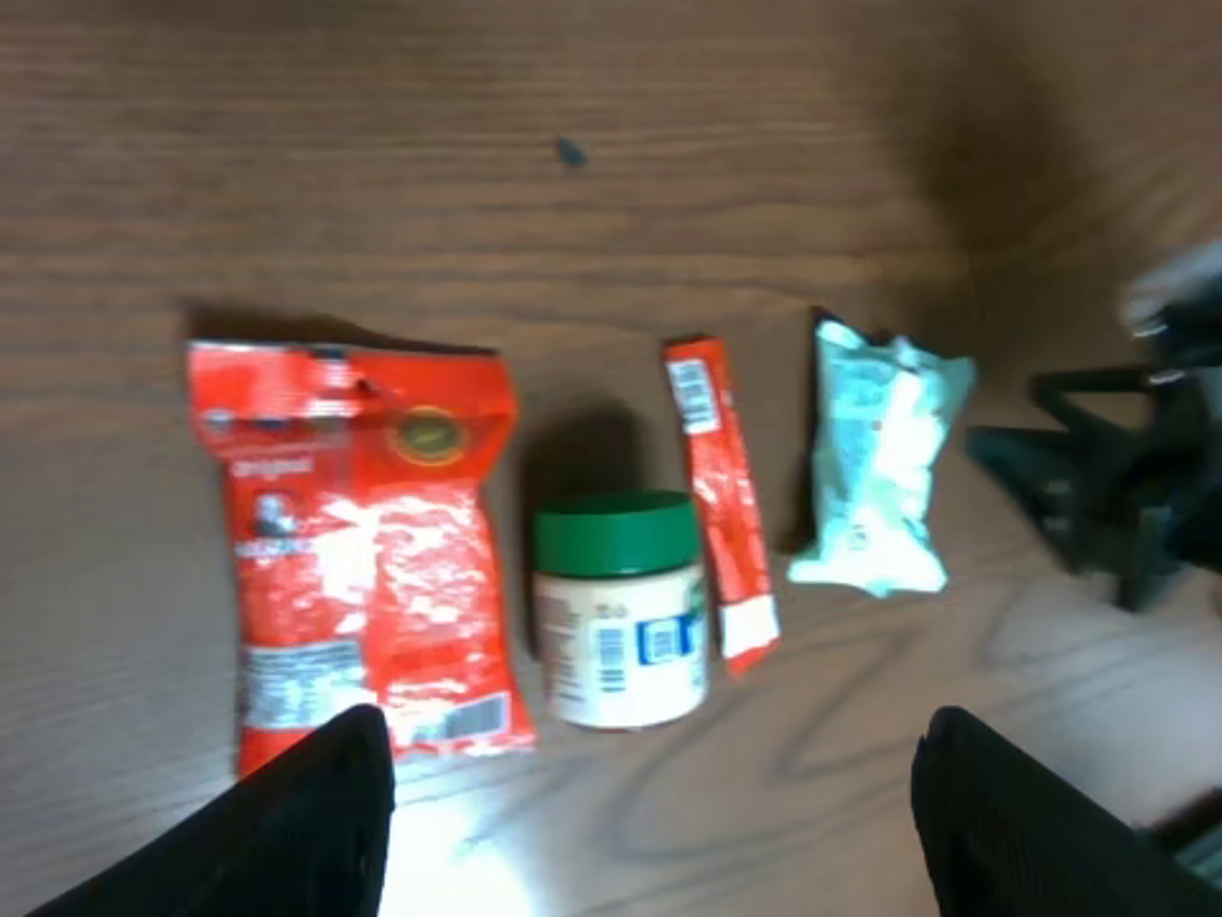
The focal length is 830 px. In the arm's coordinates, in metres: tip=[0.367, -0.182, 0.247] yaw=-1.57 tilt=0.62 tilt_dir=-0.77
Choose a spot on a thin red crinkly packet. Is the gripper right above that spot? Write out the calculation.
Thin red crinkly packet: pixel (355, 434)
Where the gripper would land: (367, 536)
Gap right in the picture ≈ -0.004 m
Gap up in the picture ≈ 0.037 m
Picture right, in the arm's axes = (cos(yaw), sin(yaw)) = (cos(-1.57), sin(-1.57)) = (0.001, -1.000)
Picture up, in the arm's axes = (-sin(yaw), cos(yaw)) = (1.000, 0.001)
Move = gap right × picture right + gap up × picture up = -0.004 × (0.001, -1.000) + 0.037 × (1.000, 0.001) = (0.037, 0.004) m
Target = tip + move = (0.367, -0.182) + (0.037, 0.004) = (0.404, -0.178) m
Length of the move = √(0.037² + 0.004²) = 0.037 m
Lined up (within 0.02 m)? 0.037 ≥ 0.02, so no
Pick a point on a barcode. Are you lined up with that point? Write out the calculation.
Barcode: pixel (688, 378)
Where the gripper would land: (367, 536)
Gap right in the picture ≈ 0.142 m
Gap up in the picture ≈ 0.064 m
Picture right, in the arm's axes = (cos(yaw), sin(yaw)) = (cos(-1.57), sin(-1.57)) = (0.001, -1.000)
Picture up, in the arm's axes = (-sin(yaw), cos(yaw)) = (1.000, 0.001)
Move = gap right × picture right + gap up × picture up = 0.142 × (0.001, -1.000) + 0.064 × (1.000, 0.001) = (0.064, -0.142) m
Target = tip + move = (0.367, -0.182) + (0.064, -0.142) = (0.431, -0.324) m
Length of the move = √(0.064² + (-0.142)²) = 0.156 m
Lined up (within 0.02 m)? 0.156 ≥ 0.02, so no
